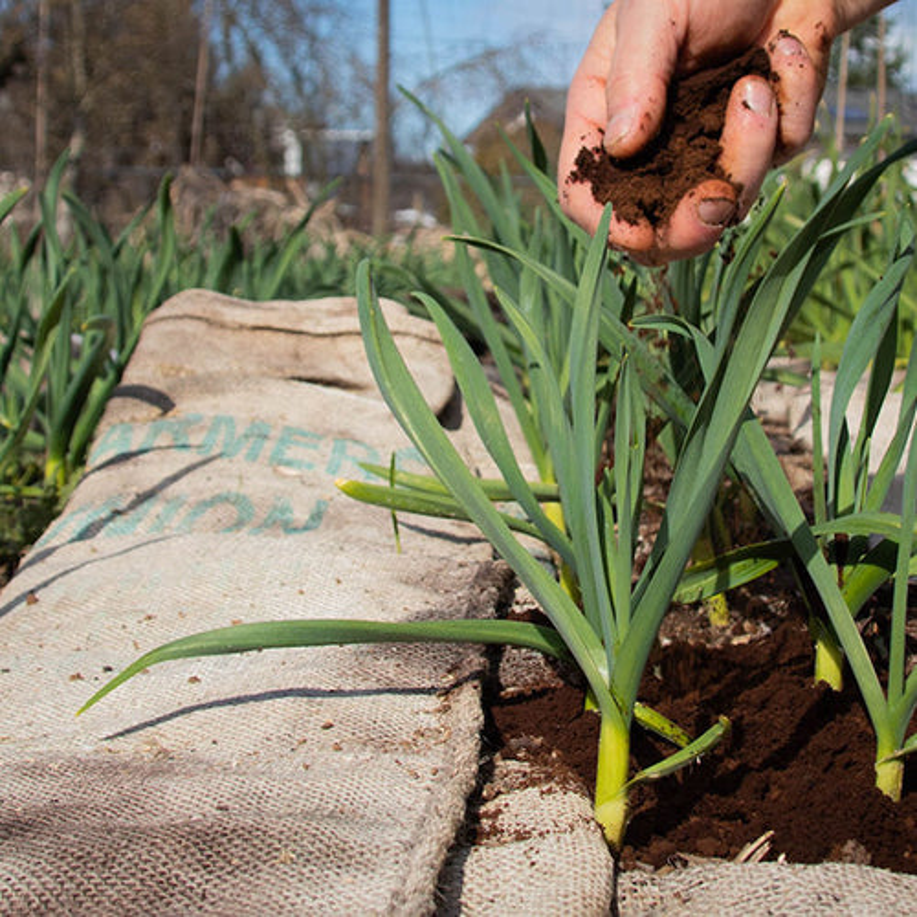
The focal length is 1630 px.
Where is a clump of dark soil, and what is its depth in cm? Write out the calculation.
Position in the image: (672, 147)
Edges: (613, 204), (765, 52)
Span in the image = sqrt((765 - 613)**2 + (204 - 52)**2) = 215 px
Real span ~ 8.5 cm
Depth = focal length * real span / span in the image = 1630 * 8.5 / 215 = 64.4 cm
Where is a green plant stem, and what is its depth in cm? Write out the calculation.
Position in the image: (613, 778)
Edges: (613, 718), (613, 848)
Span in the image = 848 - 718 = 130 px
Real span ~ 4.9 cm
Depth = focal length * real span / span in the image = 1630 * 4.9 / 130 = 61.4 cm
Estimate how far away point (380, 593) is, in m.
0.816
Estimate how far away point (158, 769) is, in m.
0.648
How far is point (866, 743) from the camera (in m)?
0.651
